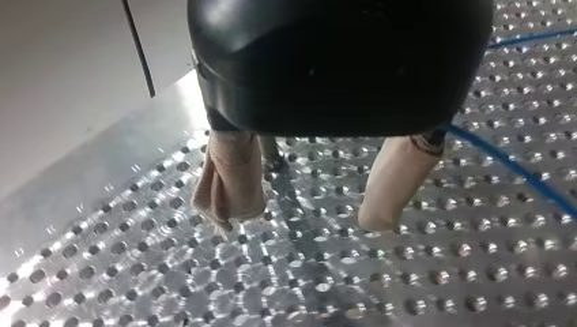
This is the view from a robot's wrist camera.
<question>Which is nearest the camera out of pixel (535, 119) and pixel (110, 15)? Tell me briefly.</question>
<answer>Between pixel (535, 119) and pixel (110, 15), the lens is nearest to pixel (535, 119).</answer>
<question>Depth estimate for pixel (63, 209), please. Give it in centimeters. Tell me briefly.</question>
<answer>The distance between the lens and pixel (63, 209) is 25.2cm.</answer>
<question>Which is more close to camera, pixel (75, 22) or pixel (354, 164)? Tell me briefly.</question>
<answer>Of the two, pixel (75, 22) and pixel (354, 164), the one nearest the camera is pixel (354, 164).</answer>
